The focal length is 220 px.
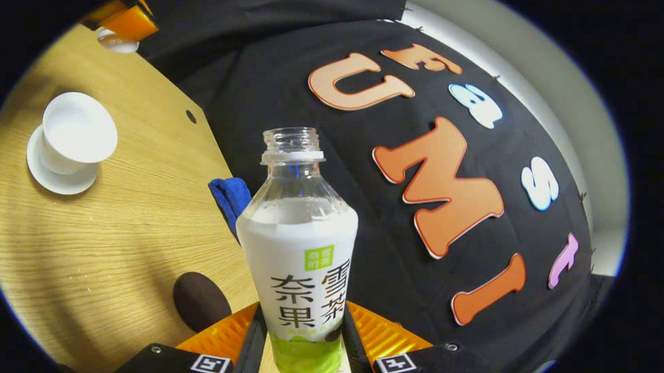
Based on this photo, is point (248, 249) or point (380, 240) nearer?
point (248, 249)

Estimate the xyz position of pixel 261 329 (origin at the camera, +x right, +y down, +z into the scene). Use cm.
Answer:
(-3.9, 9.4, 9.6)

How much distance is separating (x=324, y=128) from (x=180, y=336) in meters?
0.601

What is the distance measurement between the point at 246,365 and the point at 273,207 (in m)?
0.082

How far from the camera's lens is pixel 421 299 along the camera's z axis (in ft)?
1.516

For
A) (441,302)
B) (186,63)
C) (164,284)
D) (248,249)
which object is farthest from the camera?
(186,63)

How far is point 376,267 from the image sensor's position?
1.632 ft

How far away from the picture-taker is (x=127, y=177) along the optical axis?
0.639 feet

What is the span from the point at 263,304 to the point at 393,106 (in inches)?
26.50

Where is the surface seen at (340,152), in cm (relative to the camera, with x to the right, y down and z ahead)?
(2.3, -10.2, 57.4)

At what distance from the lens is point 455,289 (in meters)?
0.457

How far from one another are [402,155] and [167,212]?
1.803ft

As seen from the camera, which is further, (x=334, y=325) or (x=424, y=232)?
(x=424, y=232)

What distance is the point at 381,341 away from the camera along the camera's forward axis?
80 millimetres

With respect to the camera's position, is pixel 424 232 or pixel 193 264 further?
pixel 424 232

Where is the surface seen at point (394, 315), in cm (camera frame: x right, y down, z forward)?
(17.8, 37.0, 45.9)

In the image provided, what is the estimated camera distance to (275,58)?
0.691 meters

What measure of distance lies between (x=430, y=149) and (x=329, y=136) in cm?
28.7

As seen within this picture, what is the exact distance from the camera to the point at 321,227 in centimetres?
8.1

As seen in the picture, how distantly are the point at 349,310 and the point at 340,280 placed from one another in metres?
0.046

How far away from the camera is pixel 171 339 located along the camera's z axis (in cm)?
11.5

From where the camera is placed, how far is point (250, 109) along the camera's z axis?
0.628 meters

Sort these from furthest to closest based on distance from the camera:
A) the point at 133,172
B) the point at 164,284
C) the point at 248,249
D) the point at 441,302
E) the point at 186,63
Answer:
the point at 186,63
the point at 441,302
the point at 133,172
the point at 164,284
the point at 248,249
